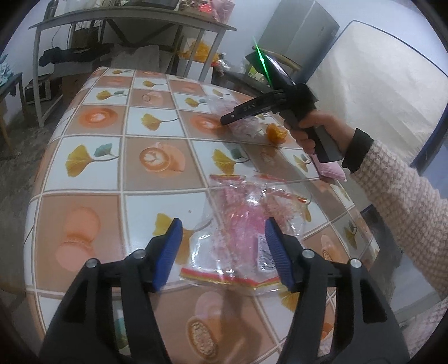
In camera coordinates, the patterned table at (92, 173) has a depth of 15cm.
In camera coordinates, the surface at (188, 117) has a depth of 30cm.
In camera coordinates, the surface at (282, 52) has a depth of 143cm.
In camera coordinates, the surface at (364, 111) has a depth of 110cm.
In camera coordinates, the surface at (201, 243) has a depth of 16cm.
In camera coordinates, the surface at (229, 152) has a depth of 28cm.
